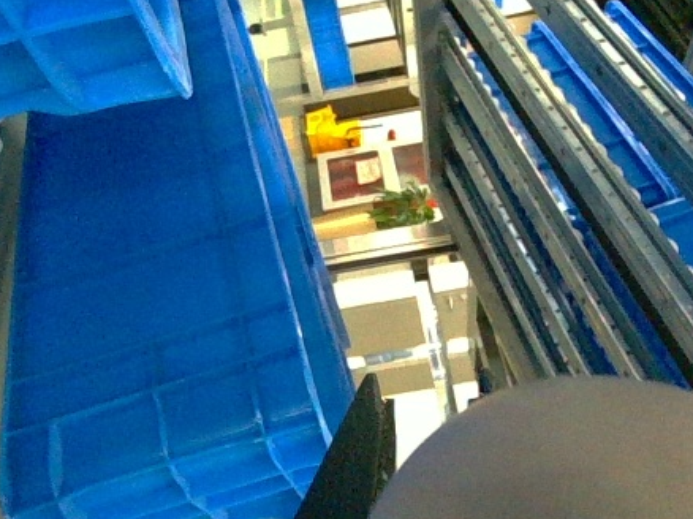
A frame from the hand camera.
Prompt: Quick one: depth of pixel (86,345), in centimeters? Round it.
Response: 35 cm

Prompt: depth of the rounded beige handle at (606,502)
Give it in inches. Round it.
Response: 3 in

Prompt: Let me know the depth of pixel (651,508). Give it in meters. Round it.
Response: 0.07 m

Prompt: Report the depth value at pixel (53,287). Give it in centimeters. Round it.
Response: 38 cm

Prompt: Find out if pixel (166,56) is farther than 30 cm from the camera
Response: no

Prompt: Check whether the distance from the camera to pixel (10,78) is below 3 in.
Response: no

